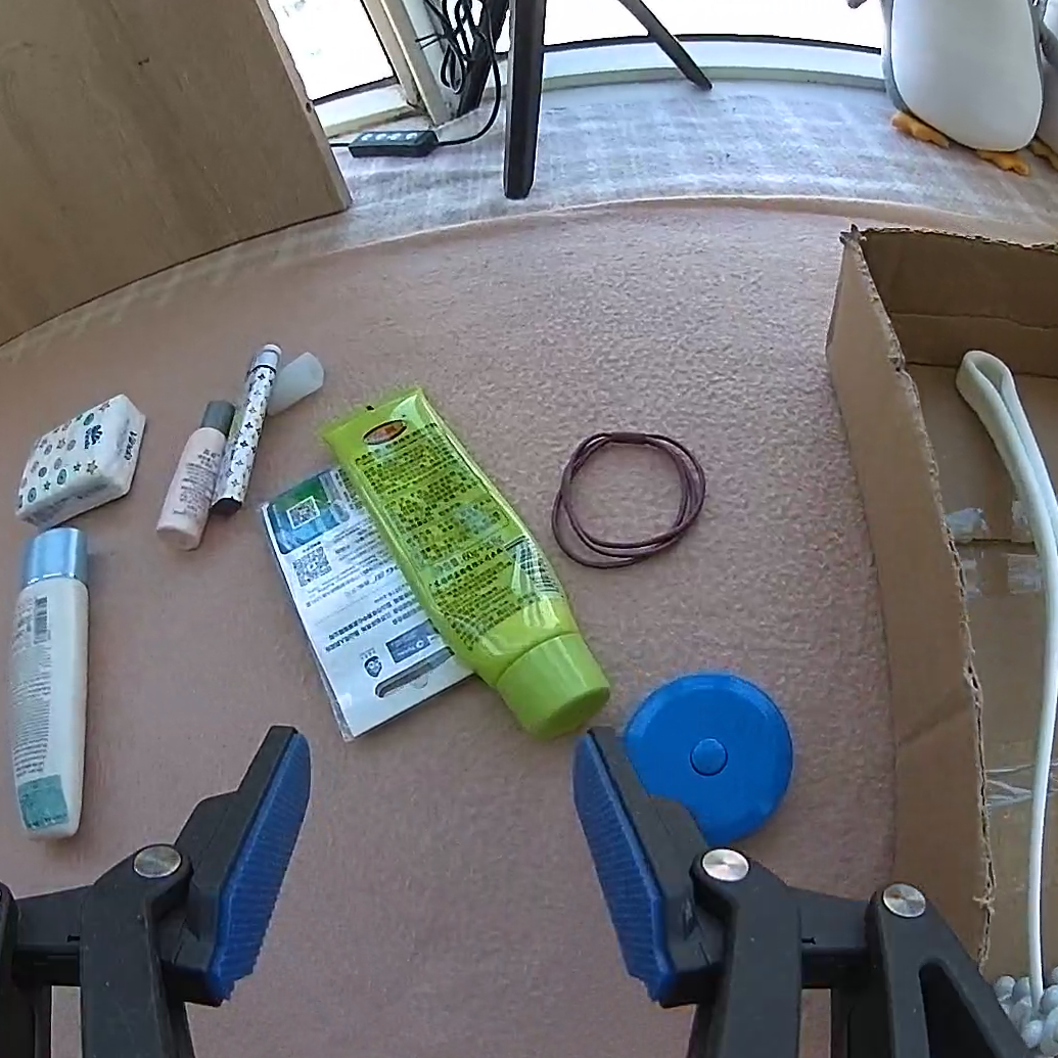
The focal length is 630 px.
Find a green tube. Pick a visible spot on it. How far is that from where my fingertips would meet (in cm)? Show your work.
Where the fingertips would meet: at (443, 753), depth ≈ 12.9 cm
Green tube: at (466, 554), depth ≈ 20.5 cm
Forward = object depth − fingertip depth = 20.5 − 12.9 = 7.6 cm
Right of the fingertips ≈ 0.8 cm
Down from the fingertips ≈ -4.5 cm
Straight-line distance = √(forward² + right² + down²) = √(7.6² + 0.8² + (-4.5)²) = 8.9 cm
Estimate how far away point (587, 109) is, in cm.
33.2
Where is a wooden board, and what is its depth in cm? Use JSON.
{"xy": [46, 106], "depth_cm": 27.5}
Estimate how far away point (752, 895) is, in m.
0.067
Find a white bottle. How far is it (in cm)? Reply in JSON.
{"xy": [52, 609], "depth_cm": 24.5}
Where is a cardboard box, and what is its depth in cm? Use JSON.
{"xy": [937, 305], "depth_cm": 16.2}
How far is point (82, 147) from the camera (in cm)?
30.7
